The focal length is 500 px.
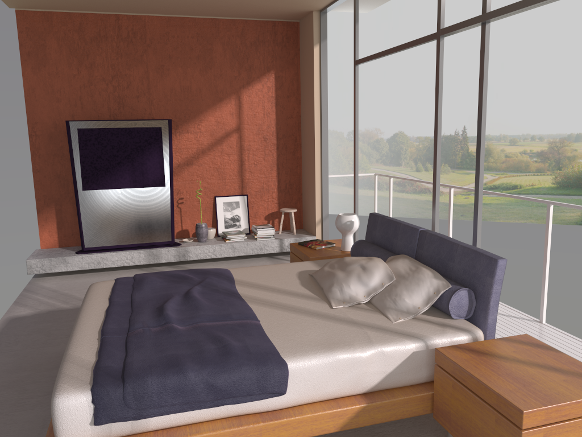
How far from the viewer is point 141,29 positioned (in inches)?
249

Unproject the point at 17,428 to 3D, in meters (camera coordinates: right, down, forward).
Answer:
(-1.59, 1.22, 2.93)

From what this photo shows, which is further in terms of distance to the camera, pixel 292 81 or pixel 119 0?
pixel 292 81

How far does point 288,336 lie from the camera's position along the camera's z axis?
9.00 feet

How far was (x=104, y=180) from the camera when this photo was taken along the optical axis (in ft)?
19.9

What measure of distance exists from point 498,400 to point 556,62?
21.4 metres

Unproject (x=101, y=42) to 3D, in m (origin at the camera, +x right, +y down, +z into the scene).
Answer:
(-2.34, -2.16, 6.22)

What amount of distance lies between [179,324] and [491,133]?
21.0 meters

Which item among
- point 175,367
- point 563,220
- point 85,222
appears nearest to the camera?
point 175,367

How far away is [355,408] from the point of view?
2.53m

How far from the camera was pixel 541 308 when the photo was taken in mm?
4123

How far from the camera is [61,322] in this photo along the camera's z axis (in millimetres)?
4596

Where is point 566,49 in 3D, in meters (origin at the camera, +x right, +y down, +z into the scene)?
(10.81, -6.60, 19.74)

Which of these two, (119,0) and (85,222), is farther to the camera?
(85,222)

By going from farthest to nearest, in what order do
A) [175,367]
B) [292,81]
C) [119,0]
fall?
1. [292,81]
2. [119,0]
3. [175,367]

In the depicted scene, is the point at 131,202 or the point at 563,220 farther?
the point at 563,220

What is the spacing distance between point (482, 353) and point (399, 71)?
21462 mm

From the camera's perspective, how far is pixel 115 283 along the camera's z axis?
3749 millimetres

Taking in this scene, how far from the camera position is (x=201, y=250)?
639 cm

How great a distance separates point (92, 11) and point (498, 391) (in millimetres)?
6088

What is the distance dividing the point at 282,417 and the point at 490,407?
95 centimetres

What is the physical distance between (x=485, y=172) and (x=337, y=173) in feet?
21.9

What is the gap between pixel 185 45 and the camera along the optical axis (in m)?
6.50
